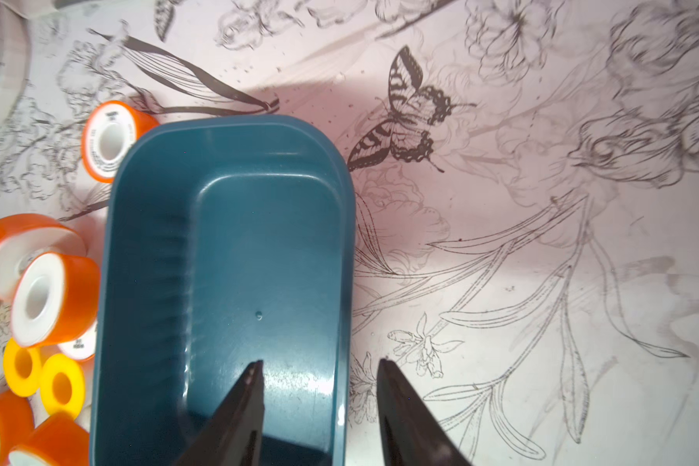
(1) If the wrist turned the camera toward the labelled roll located at (115,127), would it be turning left or right?
Solution: Left
(2) Suppose a fan blew on the labelled roll located at (115,127) from the side that faces away from the centre of the picture. Which way would it get pushed, right or left?
Solution: Right
